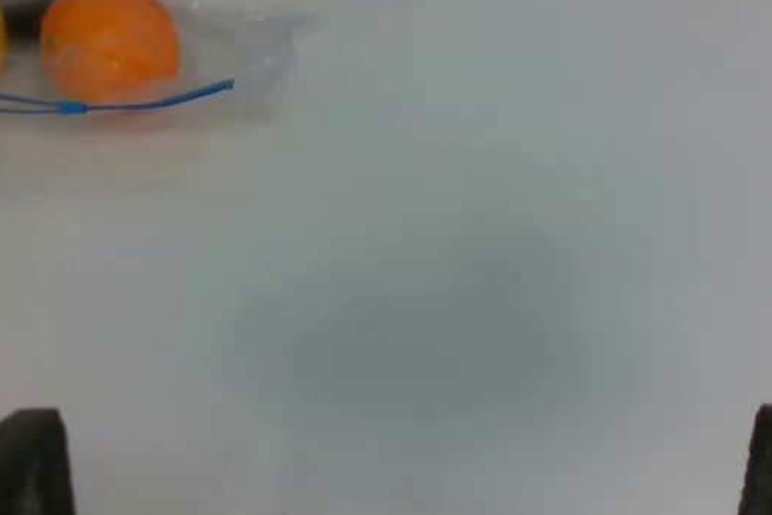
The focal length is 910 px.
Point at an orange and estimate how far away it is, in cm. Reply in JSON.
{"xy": [111, 42], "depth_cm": 50.9}
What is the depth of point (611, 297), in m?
0.471
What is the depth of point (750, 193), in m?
0.520
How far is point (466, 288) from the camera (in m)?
0.473
